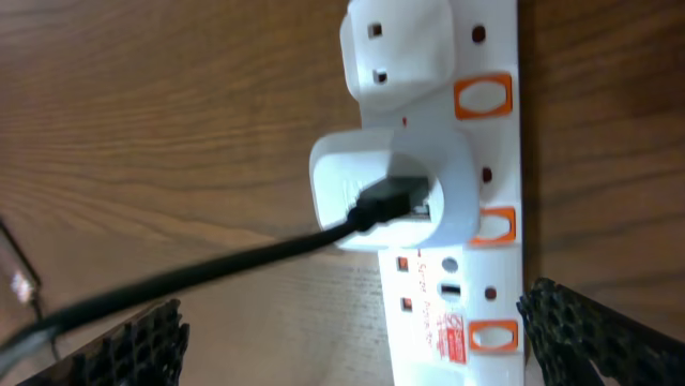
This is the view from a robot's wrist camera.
Query: Find the distance between point <519, 42> and point <361, 205>. Report lengths in inches. A rough figure will do.
Result: Looks like 4 inches.
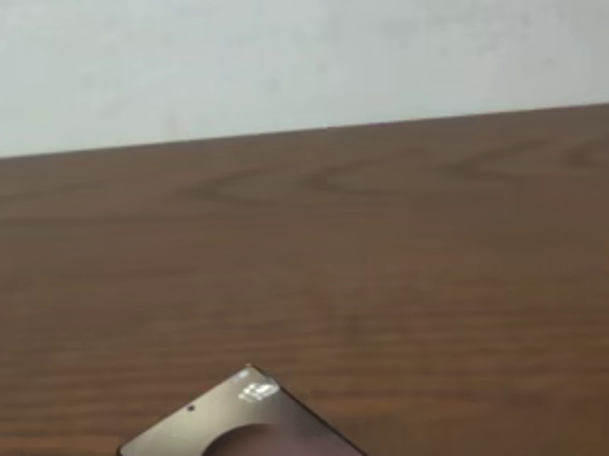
Query: Find the distance between point <539, 300> and point <332, 211>. Report lengths in inches. A rough figure will do.
Result: Looks like 6 inches.
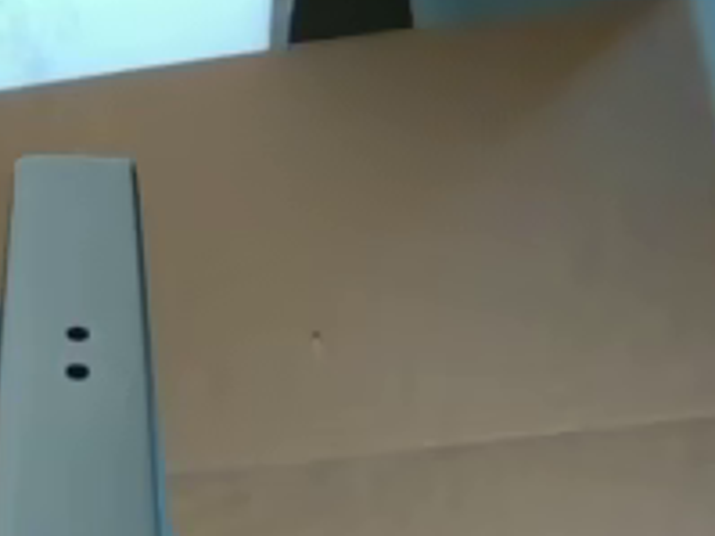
Query: Find the distance between point <598, 192> and point <644, 163>. Report lengths in inches. A rough figure will do.
Result: Looks like 2 inches.
